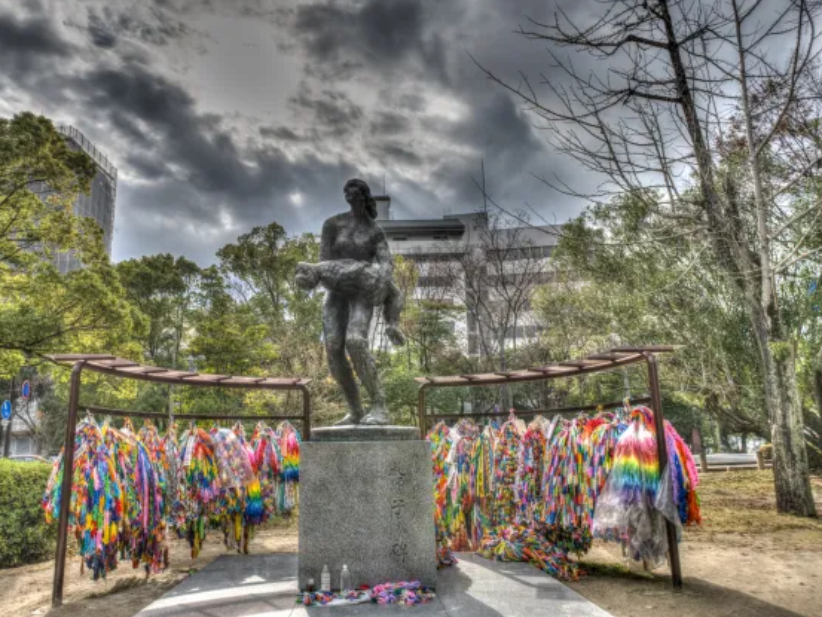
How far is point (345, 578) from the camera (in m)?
4.289
